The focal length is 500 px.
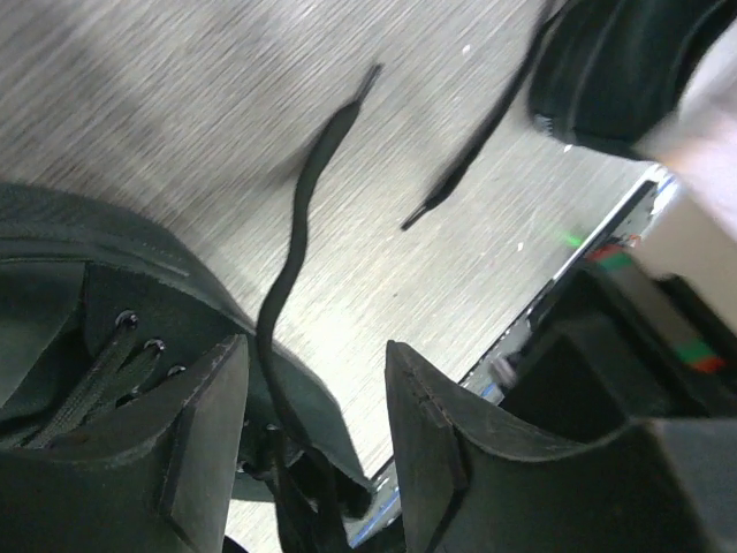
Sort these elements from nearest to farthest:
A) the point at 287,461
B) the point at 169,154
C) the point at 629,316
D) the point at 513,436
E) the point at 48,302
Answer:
1. the point at 513,436
2. the point at 629,316
3. the point at 48,302
4. the point at 169,154
5. the point at 287,461

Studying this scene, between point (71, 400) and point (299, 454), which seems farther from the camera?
point (299, 454)

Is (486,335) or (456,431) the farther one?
(486,335)

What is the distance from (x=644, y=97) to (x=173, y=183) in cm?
24.4

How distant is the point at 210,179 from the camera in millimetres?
187

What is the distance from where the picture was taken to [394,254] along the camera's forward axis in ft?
0.97

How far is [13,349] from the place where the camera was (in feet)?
0.39

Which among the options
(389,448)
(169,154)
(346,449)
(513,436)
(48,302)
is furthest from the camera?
(389,448)

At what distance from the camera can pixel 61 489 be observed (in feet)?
0.15

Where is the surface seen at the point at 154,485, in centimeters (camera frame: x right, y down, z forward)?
(-2.8, 2.8, 6.3)

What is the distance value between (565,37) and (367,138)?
0.14 metres

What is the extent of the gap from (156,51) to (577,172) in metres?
0.35

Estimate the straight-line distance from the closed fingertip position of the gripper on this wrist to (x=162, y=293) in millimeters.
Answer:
53

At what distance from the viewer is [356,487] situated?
25.6cm

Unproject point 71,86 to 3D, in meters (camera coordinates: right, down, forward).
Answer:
(-0.088, -0.056, 0.139)

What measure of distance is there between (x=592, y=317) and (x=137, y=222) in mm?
132

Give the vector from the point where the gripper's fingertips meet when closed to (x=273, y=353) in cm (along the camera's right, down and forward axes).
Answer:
(-2.5, 1.5, 7.0)

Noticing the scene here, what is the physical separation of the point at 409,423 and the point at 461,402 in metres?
0.01

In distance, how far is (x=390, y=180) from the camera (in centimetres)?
26.1

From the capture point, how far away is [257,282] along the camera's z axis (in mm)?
232

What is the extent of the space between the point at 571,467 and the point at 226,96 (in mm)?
168

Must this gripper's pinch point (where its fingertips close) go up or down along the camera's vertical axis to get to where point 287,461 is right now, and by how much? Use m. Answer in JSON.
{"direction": "down", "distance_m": 0.055}

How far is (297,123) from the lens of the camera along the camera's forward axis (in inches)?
7.96

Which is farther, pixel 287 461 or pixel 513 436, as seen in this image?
pixel 287 461

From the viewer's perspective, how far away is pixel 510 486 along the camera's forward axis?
0.171ft

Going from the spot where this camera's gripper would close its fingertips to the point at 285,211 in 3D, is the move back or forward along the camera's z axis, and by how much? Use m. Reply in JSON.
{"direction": "forward", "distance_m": 0.073}

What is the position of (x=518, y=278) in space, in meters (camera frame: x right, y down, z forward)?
(0.128, 0.002, 0.442)
